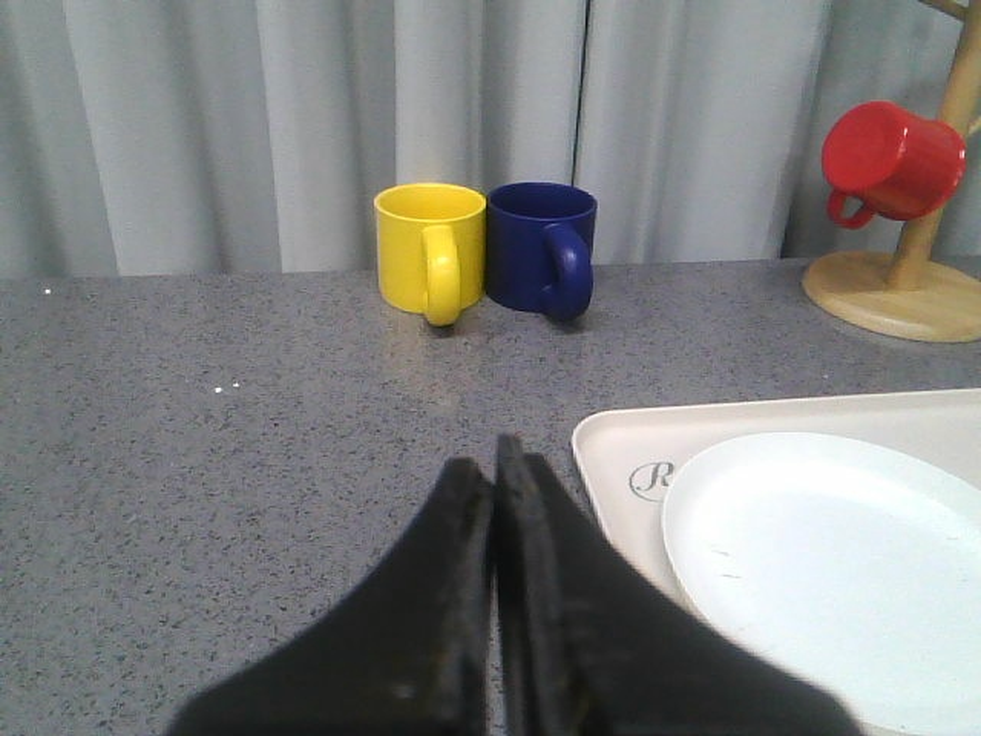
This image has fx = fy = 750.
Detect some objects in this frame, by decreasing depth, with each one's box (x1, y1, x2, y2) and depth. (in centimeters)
1. wooden mug rack: [803, 0, 981, 342], 62.0 cm
2. blue mug: [484, 182, 596, 320], 57.3 cm
3. yellow mug: [374, 182, 486, 327], 55.7 cm
4. red mug: [822, 101, 966, 228], 51.2 cm
5. beige tray: [572, 389, 981, 600], 44.6 cm
6. white plate: [661, 432, 981, 736], 37.2 cm

